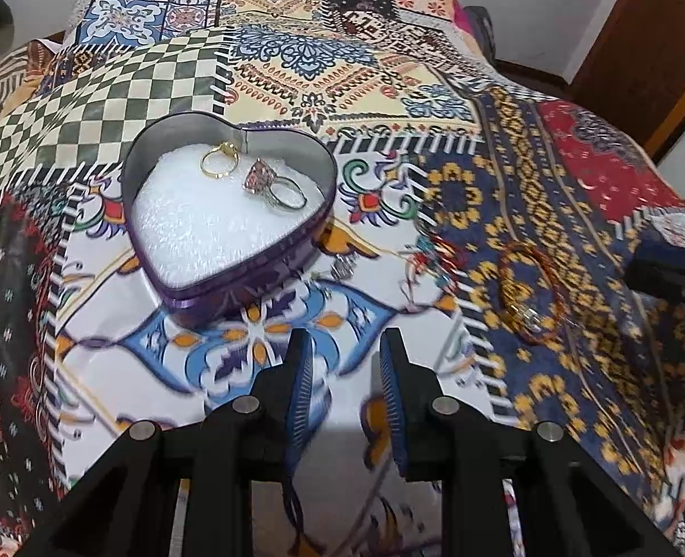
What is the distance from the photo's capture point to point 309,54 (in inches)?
7.99

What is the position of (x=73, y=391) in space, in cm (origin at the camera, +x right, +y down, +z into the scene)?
(-10.9, 4.9, 10.4)

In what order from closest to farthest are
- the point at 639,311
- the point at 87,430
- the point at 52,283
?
the point at 87,430 → the point at 52,283 → the point at 639,311

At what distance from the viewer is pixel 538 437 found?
0.065 meters

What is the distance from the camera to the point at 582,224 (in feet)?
0.680

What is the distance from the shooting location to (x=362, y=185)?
191 millimetres

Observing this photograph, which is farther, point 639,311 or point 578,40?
point 578,40

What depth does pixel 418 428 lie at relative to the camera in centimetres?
7.7

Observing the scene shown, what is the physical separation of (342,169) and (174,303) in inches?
4.75

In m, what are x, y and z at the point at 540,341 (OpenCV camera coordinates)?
(0.102, 0.034, 0.157)

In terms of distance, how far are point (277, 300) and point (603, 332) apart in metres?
0.192

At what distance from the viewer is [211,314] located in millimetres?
132

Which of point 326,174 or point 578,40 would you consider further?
point 578,40

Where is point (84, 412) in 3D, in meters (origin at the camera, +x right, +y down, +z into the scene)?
(-0.103, 0.056, 0.103)

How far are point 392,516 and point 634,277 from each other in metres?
0.160

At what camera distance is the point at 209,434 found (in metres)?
0.069

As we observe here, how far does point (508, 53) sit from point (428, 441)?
2.034 metres

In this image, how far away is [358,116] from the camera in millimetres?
188

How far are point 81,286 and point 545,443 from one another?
177 mm

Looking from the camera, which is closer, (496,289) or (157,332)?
(157,332)

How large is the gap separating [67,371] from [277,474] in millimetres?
106

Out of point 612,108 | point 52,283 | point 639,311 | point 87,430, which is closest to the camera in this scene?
point 87,430

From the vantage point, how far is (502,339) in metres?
0.157
